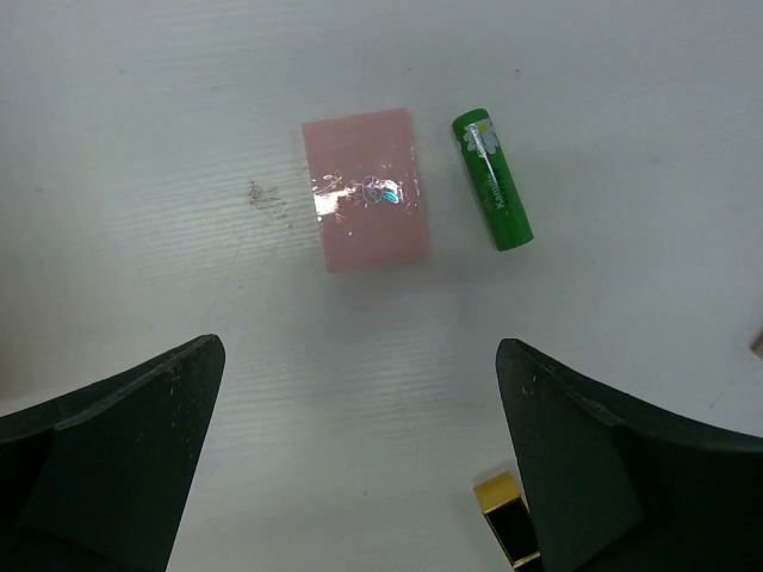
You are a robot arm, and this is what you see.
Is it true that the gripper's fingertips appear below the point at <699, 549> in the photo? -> No.
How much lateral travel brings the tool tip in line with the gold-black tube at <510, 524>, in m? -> It comes to 0.077 m to the right.
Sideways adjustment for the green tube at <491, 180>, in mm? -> From here, 60 mm to the right.
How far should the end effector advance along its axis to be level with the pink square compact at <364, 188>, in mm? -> I'd say 102 mm.
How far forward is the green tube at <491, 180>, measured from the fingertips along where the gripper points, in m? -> Close to 0.101 m.
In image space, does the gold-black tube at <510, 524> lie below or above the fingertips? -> In the image, the gold-black tube at <510, 524> is below the fingertips.
